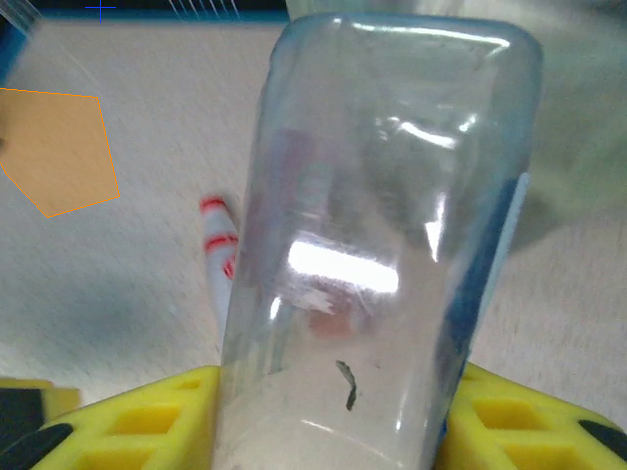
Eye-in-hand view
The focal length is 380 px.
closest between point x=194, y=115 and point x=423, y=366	Point x=423, y=366.
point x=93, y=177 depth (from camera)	0.520m.
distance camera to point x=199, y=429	0.064m.
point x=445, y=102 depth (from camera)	0.078m.
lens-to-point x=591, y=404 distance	0.320m.
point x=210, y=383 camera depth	0.077m.
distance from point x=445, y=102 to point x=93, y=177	0.554m.
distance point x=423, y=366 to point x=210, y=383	0.042m.
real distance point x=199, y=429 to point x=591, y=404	0.376m.
